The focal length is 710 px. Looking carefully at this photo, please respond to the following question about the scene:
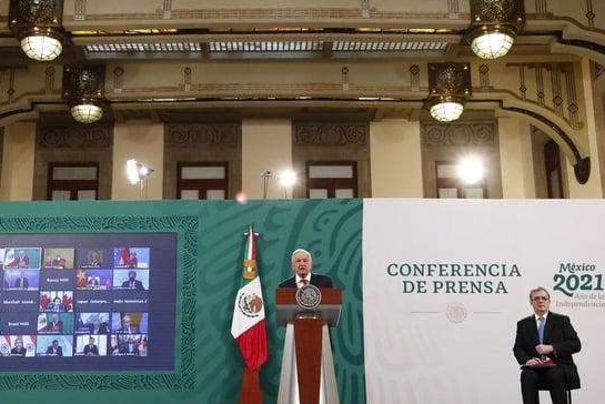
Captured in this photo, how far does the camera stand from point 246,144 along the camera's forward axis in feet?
44.1

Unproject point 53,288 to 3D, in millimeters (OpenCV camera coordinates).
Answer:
(-2930, 1013, 8314)

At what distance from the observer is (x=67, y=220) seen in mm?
8509

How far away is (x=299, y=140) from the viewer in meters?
13.5

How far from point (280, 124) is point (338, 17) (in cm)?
449

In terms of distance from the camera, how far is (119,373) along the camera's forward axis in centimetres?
816

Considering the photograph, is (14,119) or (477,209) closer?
(477,209)

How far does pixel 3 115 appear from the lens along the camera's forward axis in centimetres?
1188

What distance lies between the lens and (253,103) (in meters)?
12.0

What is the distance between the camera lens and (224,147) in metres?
13.4

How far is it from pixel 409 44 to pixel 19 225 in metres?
6.26

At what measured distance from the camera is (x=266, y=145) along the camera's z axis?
1344cm

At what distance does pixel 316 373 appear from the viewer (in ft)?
14.6

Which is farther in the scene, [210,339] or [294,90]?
[294,90]

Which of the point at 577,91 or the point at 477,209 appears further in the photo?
the point at 577,91

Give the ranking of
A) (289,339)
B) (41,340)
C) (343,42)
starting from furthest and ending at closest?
(343,42), (41,340), (289,339)

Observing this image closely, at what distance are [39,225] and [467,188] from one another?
26.6 feet

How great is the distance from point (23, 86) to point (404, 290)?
7276 mm

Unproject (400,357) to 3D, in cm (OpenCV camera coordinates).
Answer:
(112, 179, 820)

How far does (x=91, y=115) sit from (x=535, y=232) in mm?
7084

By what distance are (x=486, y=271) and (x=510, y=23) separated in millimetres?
3242

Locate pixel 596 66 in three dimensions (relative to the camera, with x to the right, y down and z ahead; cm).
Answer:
(473, -219, 1155)

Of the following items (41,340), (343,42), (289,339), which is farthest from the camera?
(343,42)
